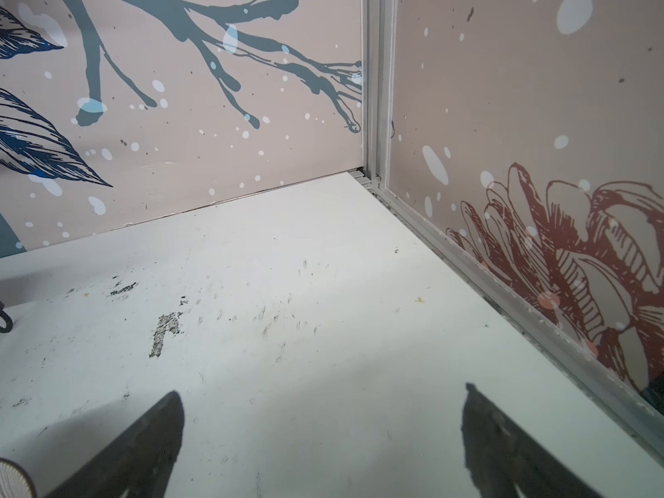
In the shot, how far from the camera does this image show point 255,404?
202mm

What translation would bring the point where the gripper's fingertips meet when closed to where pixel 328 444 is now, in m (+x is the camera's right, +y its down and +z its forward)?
(0.001, 0.068, 0.086)

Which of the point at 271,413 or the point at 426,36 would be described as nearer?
the point at 271,413

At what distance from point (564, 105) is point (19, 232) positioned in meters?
0.67

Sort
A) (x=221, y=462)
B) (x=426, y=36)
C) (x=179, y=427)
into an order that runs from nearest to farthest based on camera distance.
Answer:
1. (x=179, y=427)
2. (x=221, y=462)
3. (x=426, y=36)

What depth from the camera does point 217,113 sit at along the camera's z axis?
41.4 cm

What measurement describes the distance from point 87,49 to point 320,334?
16.79 inches

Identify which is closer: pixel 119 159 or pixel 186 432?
pixel 186 432

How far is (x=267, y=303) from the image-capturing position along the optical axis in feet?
0.90

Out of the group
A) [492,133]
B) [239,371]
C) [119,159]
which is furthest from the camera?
[119,159]

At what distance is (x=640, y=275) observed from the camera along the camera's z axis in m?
0.21

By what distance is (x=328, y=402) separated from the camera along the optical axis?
0.20 metres

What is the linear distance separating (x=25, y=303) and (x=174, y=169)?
0.23 metres

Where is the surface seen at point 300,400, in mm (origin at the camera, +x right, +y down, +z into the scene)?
(-23, 102, 202)

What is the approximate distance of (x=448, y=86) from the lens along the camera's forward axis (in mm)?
331

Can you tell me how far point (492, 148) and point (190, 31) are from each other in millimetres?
395

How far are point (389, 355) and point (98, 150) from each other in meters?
0.46

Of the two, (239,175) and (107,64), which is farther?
(239,175)

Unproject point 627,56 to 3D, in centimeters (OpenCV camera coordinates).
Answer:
(19.1, -11.7, 18.6)

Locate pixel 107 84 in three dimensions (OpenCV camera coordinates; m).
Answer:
(-0.294, -0.202, 0.354)

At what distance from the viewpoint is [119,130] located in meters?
0.38

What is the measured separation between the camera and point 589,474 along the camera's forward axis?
163mm

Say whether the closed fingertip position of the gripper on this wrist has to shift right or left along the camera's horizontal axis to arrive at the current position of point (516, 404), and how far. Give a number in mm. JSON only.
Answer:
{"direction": "right", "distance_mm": 127}

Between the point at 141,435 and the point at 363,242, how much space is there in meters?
0.28

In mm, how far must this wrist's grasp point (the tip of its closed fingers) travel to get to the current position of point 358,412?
116

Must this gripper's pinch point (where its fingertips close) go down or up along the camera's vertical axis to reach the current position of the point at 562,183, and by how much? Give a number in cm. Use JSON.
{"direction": "up", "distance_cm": 10.2}

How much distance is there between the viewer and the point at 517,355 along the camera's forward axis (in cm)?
21.9
